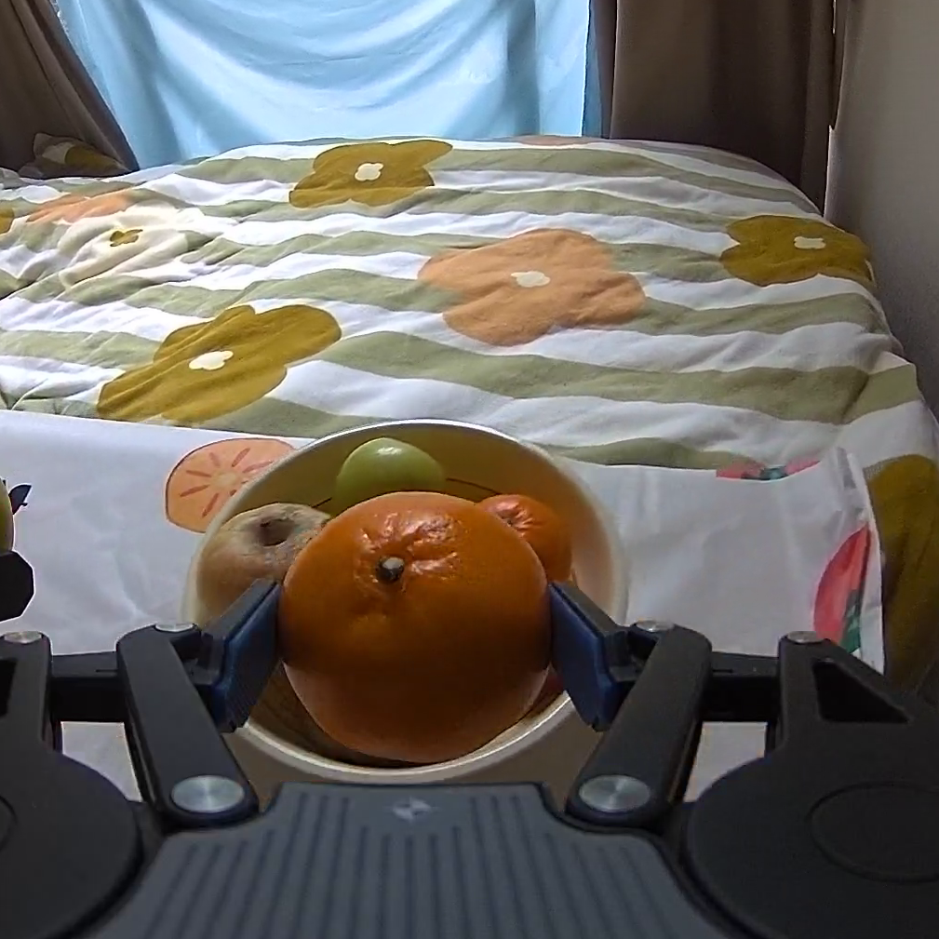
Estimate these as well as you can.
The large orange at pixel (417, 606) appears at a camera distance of 114 mm.
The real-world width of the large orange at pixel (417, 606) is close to 49 mm.
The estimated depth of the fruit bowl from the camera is 355 mm.
